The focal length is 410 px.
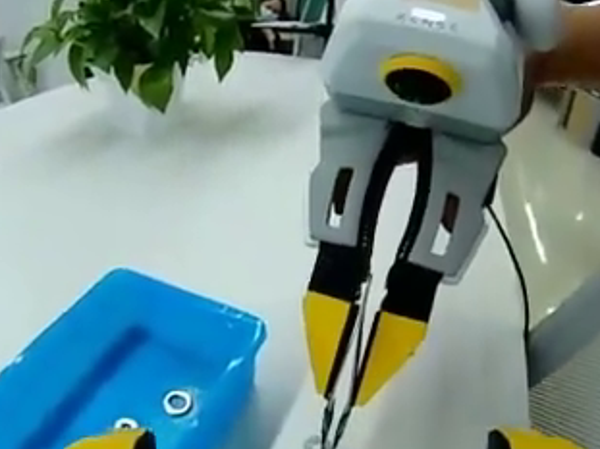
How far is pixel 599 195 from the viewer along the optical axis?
2882mm

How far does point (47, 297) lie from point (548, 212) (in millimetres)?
2854

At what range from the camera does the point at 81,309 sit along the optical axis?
0.235 meters

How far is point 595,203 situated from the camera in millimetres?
2723

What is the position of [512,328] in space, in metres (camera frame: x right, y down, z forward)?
(0.191, 0.092, 0.323)

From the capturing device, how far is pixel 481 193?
16.1cm

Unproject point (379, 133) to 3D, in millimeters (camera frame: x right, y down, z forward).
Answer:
(34, -40, 173)

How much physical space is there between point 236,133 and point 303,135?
12.0cm

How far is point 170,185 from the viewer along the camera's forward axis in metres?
0.504

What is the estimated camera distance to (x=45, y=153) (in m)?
0.587

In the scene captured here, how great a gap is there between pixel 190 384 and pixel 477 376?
0.212m

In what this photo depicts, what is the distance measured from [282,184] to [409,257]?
1.242ft

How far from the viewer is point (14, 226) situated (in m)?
0.393

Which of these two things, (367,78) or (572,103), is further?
(572,103)

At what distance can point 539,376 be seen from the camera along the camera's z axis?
0.295 meters

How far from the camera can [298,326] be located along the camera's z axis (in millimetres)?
312

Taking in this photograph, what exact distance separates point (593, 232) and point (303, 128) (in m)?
2.454

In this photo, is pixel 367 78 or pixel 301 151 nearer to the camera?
pixel 367 78

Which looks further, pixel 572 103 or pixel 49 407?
pixel 572 103

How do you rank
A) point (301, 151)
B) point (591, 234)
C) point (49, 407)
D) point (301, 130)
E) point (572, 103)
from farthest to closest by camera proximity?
point (572, 103) > point (591, 234) > point (301, 130) > point (301, 151) > point (49, 407)

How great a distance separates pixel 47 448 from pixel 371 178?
9.58 inches

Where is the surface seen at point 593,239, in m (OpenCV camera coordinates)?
(1.889, 0.068, 2.142)

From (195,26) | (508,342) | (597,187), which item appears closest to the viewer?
(508,342)
